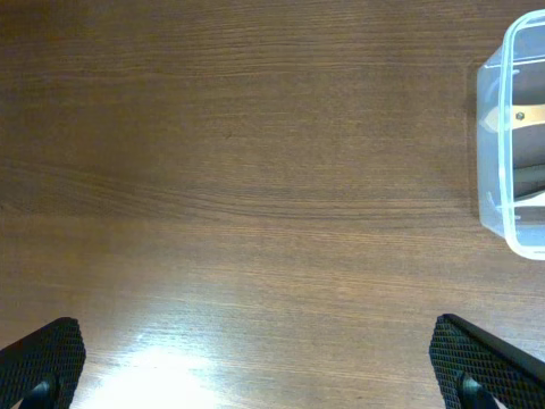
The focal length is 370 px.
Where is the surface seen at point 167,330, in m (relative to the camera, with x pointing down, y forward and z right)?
(0.161, 0.468, -0.135)

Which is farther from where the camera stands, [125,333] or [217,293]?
[125,333]

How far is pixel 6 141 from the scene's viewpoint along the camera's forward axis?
502mm

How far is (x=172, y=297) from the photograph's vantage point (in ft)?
1.519

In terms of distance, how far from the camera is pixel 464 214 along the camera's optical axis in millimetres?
386

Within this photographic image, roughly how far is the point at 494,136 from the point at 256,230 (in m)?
0.254

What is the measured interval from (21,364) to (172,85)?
420mm

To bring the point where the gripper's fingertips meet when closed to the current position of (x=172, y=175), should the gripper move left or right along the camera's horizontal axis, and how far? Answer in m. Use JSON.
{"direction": "left", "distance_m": 0.120}

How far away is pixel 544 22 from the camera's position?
0.279m

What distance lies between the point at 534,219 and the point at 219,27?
1.296ft

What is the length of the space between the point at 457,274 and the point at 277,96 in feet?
0.896

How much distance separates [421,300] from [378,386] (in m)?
0.111

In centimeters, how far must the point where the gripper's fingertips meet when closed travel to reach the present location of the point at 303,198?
33.0

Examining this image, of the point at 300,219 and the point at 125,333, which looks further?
the point at 125,333

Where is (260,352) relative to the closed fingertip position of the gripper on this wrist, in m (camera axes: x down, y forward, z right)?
(0.145, 0.348, -0.011)

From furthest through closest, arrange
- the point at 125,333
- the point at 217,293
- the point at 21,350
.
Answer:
the point at 125,333
the point at 217,293
the point at 21,350

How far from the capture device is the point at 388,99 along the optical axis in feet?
1.293

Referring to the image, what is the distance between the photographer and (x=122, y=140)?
18.24 inches

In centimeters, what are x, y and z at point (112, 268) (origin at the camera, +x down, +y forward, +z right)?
(8.5, 47.8, -21.1)

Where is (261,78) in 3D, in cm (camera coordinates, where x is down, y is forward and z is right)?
(-14.3, 42.1, -1.3)

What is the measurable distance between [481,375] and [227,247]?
14.94 inches

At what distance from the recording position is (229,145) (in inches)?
17.09

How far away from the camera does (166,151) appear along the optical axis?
45.1 centimetres

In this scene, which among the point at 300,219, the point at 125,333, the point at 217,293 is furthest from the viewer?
the point at 125,333

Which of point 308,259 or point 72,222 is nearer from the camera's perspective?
point 308,259

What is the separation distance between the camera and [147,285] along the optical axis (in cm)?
46.9

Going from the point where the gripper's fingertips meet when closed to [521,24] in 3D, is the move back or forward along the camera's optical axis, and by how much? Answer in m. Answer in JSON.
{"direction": "forward", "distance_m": 0.183}
